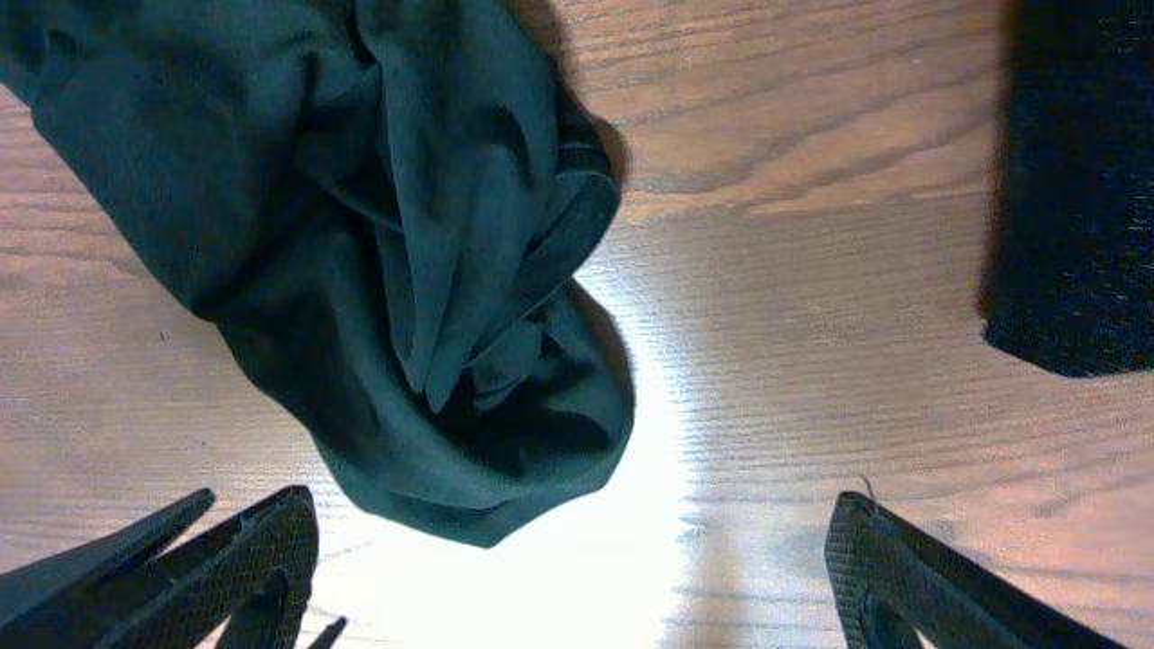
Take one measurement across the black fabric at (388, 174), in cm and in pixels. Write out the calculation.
True span ≈ 19.6 cm
Edge pixels: (210, 318), (539, 54)
Apparent span = sqrt((539 - 210)^2 + (318 - 54)^2) = 422 px
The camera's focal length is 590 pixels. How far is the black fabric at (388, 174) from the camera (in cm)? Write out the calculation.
Depth = focal length * true span / apparent span = 590 * 19.6 / 422 = 27.4 cm
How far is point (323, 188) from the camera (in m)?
0.268
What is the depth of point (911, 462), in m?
0.316
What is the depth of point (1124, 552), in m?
0.319
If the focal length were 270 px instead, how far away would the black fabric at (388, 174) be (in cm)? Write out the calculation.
Depth = focal length * true span / apparent span = 270 * 19.6 / 422 = 12.5 cm
